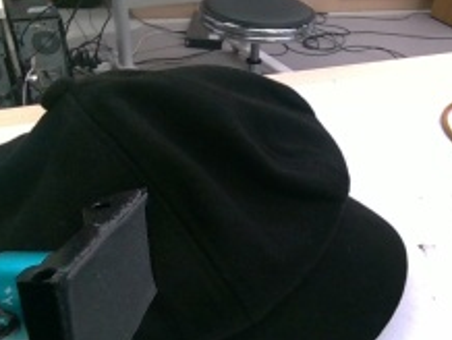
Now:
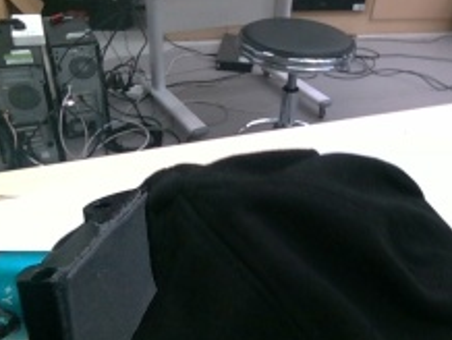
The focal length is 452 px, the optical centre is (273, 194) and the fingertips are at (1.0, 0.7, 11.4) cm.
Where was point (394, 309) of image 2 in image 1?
[248, 181]
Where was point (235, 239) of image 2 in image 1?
[105, 119]
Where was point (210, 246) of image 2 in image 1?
[84, 126]
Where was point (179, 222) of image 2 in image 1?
[62, 110]
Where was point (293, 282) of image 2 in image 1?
[150, 151]
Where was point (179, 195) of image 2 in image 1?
[66, 93]
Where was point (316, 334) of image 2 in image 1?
[168, 192]
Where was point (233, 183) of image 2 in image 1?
[111, 79]
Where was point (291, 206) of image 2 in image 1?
[156, 93]
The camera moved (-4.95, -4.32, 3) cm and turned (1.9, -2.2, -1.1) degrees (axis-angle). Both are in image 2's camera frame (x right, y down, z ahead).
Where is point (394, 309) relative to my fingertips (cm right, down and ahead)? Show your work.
Same point in image 1: (248, 181)
Lens distortion: small
With the camera's turn undone = (248, 181) rotated by (-1.9, 2.2, 1.1) degrees = (265, 196)
Parallax in x = 265 - 394 = -129 px
Pixels from centre = 265 - 273 = -8 px
Depth = (focal length · move right - pixels from centre · move ahead) / parallax = (452 · (-4.95) - (-8) · 3) / (-129) = (-2237.4 - (-24)) / (-129) = -2213.4 / (-129) = 17.2 cm
Right of the camera = (x - centre x) · depth / focal length = (394 - 273) · 17.2 / 452 = 4.6 cm
Down from the camera = (y - centre y) · depth / focal length = (309 - 194) · 17.2 / 452 = 4.4 cm
Offset = (right, down, depth) - fingertips = (4.6, 4.4, 17.2) - (1.0, 0.7, 11.4) = (3.6, 3.7, 5.8) cm
Between the fingers? no
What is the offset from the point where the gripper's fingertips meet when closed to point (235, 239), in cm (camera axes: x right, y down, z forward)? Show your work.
Same point in image 1: (105, 119)
Lens distortion: small
With the camera's turn undone = (105, 119) rotated by (-1.9, 2.2, 1.1) degrees = (127, 132)
Parallax in x = 127 - 235 = -108 px
Pixels from centre = 127 - 273 = -146 px
Depth = (focal length · move right - pixels from centre · move ahead) / parallax = (452 · (-4.95) - (-146) · 3) / (-108) = (-2237.4 - (-438)) / (-108) = -1799.4 / (-108) = 16.7 cm
Right of the camera = (x - centre x) · depth / focal length = (235 - 273) · 16.7 / 452 = -1.4 cm
Down from the camera = (y - centre y) · depth / focal length = (239 - 194) · 16.7 / 452 = 1.7 cm
Offset = (right, down, depth) - fingertips = (-1.4, 1.7, 16.7) - (1.0, 0.7, 11.4) = (-2.4, 1.0, 5.3) cm
Between the fingers? no
